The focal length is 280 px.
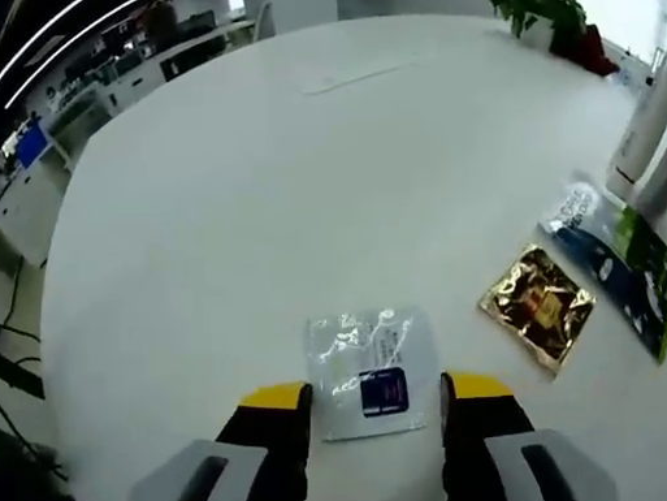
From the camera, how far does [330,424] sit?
11.3cm

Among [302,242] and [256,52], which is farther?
[256,52]

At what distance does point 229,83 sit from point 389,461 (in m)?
0.547

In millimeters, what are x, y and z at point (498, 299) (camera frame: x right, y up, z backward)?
(92, -28, -134)

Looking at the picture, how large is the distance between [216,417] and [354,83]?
14.84 inches

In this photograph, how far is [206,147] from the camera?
0.898 feet

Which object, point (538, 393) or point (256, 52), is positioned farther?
point (256, 52)

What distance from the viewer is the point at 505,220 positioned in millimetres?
163

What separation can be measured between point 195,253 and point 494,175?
0.240m

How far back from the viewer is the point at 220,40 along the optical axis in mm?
1959

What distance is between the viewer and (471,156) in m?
0.205

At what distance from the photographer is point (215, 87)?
16.26 inches

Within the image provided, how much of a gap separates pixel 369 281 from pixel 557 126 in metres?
0.312

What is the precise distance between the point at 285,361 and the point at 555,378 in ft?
0.486

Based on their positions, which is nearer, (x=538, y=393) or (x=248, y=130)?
(x=538, y=393)

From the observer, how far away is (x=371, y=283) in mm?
153

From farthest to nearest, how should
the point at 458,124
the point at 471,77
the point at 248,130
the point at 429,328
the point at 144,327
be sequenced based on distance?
the point at 471,77 > the point at 248,130 > the point at 458,124 > the point at 144,327 > the point at 429,328

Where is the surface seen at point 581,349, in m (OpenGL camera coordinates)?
(0.143, -0.059, -0.104)

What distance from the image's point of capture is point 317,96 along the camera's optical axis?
304 mm

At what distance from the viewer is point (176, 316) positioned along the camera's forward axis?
158 mm

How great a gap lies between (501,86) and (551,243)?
296mm

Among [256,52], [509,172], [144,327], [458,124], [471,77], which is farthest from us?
[256,52]

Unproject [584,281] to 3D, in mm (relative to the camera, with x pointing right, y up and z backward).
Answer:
(165, -21, -126)
